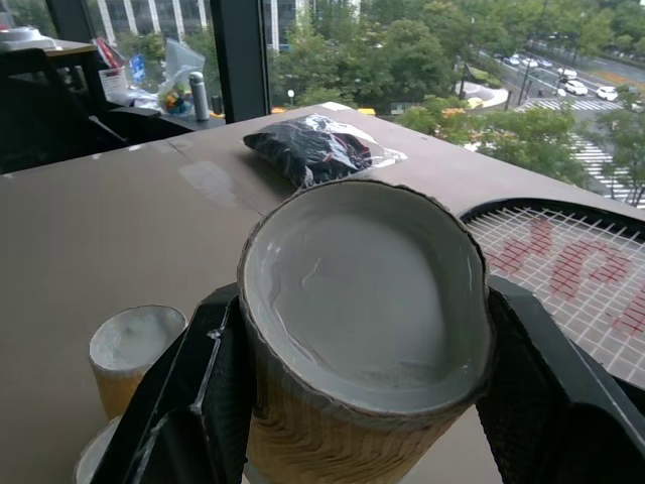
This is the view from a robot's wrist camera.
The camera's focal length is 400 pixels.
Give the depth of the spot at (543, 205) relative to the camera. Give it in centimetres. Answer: 43.3
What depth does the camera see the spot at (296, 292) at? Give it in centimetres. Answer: 8.1
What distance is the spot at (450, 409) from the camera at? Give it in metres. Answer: 0.067
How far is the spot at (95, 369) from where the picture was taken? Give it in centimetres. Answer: 23.1
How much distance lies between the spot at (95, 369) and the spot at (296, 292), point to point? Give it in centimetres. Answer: 20.7
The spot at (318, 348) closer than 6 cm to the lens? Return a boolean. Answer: False
